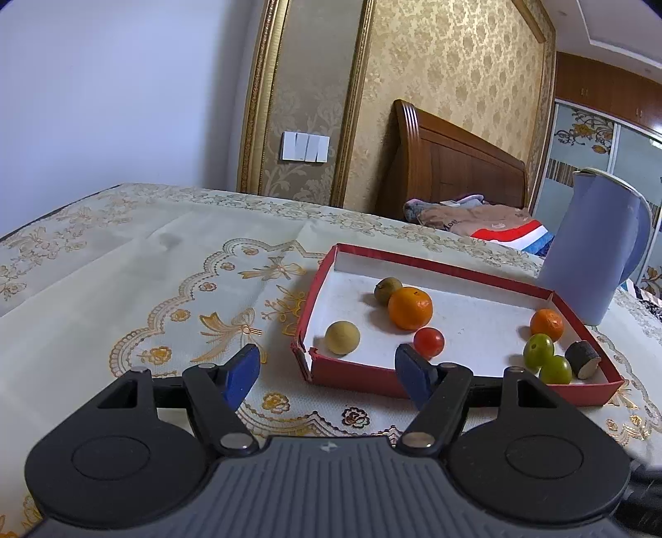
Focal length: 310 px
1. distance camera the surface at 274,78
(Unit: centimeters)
Approximately 77.6 cm.
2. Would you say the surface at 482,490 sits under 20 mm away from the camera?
No.
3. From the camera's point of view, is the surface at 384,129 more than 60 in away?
No.
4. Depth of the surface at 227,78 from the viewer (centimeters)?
Approximately 77.1 cm.
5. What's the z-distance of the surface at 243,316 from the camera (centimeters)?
Approximately 26.0 cm.
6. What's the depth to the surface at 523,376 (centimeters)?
Approximately 8.2 cm.
